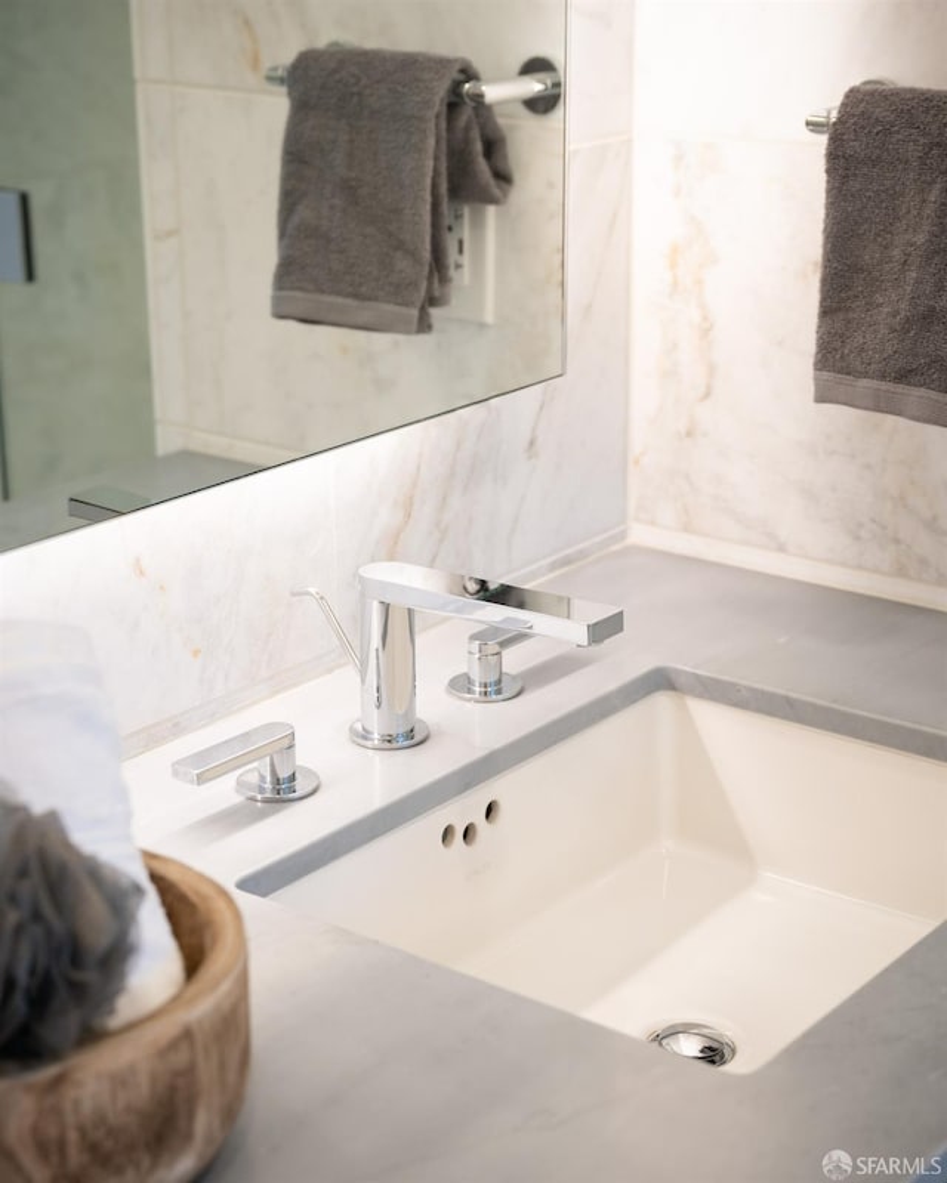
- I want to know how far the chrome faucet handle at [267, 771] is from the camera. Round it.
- It's about 6 feet away.
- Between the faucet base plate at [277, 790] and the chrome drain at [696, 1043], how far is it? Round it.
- Estimated: 1 foot.
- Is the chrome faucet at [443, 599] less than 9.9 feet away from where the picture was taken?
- Yep.
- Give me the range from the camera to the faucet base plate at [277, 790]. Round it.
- Around 6 feet.
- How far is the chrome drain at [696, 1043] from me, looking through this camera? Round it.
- About 6 feet from the camera.
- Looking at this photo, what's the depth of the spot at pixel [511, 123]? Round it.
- About 6 feet.
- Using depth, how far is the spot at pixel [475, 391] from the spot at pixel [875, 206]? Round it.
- Close to 1 foot.
